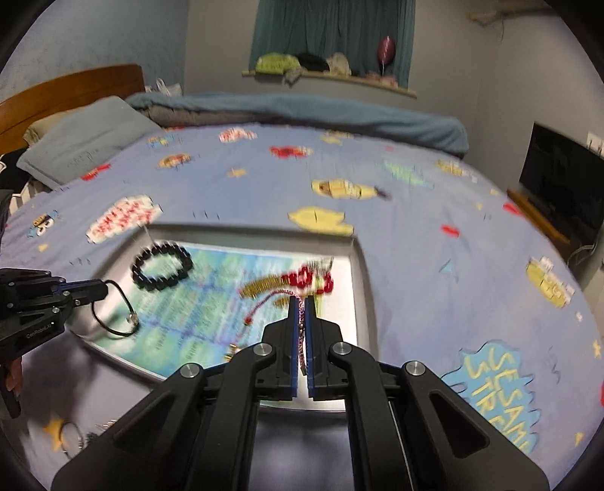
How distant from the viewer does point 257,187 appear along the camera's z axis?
1.442ft

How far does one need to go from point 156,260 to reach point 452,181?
2.409ft

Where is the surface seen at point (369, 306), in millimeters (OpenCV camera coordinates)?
(61, 51, 190)

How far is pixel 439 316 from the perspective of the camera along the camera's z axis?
209 mm

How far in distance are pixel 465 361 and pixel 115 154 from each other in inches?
43.55

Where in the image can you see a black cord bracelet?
(116, 309)

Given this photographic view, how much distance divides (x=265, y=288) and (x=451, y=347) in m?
0.204

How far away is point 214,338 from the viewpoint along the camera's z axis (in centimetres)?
19.0

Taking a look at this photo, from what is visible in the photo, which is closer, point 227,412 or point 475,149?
point 227,412

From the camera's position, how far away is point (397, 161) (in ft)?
2.110

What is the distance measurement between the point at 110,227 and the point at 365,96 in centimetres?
216.8

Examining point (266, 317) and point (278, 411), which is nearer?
point (278, 411)

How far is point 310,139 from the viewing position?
776mm

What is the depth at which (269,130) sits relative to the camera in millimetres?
870

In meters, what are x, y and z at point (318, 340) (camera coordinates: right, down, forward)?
(0.007, 0.036, 0.085)

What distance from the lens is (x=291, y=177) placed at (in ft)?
1.584

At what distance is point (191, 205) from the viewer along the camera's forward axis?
0.380 metres

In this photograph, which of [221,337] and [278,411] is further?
[221,337]
